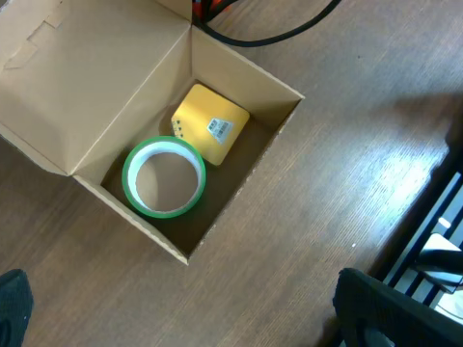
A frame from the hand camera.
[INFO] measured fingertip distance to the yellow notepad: 30.3 centimeters.
